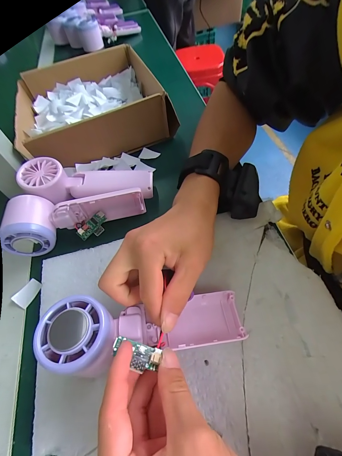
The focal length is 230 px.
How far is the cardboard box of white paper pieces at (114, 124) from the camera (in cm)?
39.2
